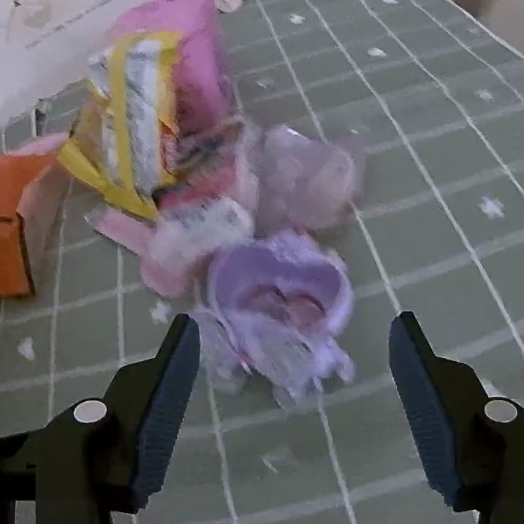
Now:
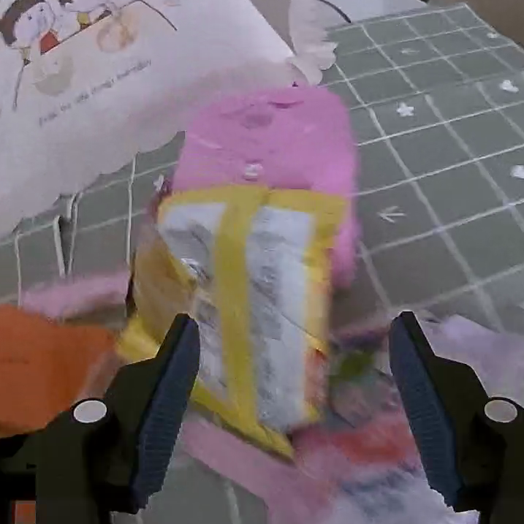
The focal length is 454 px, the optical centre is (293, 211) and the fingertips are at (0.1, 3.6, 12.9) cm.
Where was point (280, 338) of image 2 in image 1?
[144, 119]
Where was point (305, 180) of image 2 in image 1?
[170, 31]
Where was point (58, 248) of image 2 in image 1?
[34, 130]
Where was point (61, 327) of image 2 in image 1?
[24, 152]
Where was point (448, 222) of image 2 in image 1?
[305, 84]
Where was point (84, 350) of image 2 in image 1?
[37, 162]
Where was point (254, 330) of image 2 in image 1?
[128, 116]
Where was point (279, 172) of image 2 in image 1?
[156, 30]
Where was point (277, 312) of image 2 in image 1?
[141, 100]
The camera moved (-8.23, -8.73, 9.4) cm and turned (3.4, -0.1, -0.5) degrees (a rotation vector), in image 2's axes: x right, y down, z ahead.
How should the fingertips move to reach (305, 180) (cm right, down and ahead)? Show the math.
In image 1: (170, 31)
Lens distortion: too large to triangulate
Depth ~ 18.1 cm
Right of the camera = (x - centre x) * depth / focal length = (305 - 293) * 18.1 / 454 = 0.5 cm
Down from the camera = (y - centre y) * depth / focal length = (180 - 211) * 18.1 / 454 = -1.2 cm
Offset = (right, down, depth) - fingertips = (0.5, -1.2, 18.1) - (0.1, 3.6, 12.9) = (0.4, -4.8, 5.2) cm
Between the fingers? no
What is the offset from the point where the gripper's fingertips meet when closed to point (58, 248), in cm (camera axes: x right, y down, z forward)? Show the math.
In image 1: (34, 130)
Lens distortion: too large to triangulate
Depth ~ 30.2 cm
Right of the camera ~ -17.3 cm
Down from the camera ~ 2.7 cm
Offset = (right, down, depth) - fingertips = (-17.3, 2.7, 30.2) - (0.1, 3.6, 12.9) = (-17.4, -0.9, 17.3) cm
Between the fingers? no
